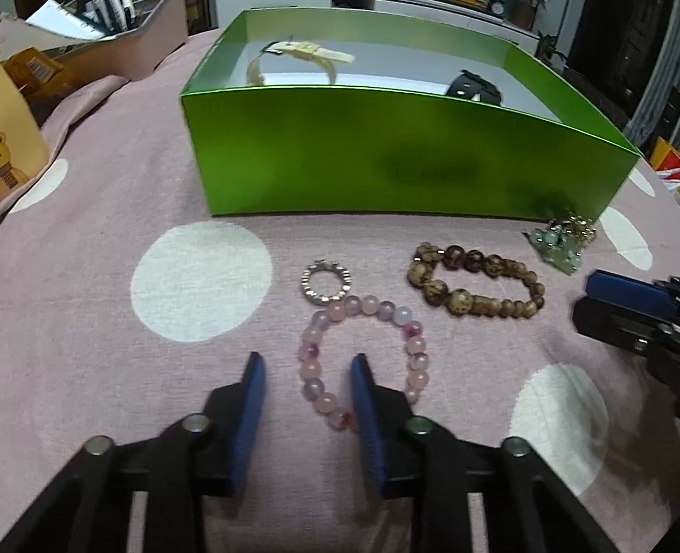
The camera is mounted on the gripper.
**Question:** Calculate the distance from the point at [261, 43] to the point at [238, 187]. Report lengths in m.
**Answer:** 0.20

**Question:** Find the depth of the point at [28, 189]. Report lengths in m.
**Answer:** 0.17

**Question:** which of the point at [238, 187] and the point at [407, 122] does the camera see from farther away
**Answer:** point at [238, 187]

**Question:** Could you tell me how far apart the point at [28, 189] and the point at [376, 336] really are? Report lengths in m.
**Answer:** 0.29

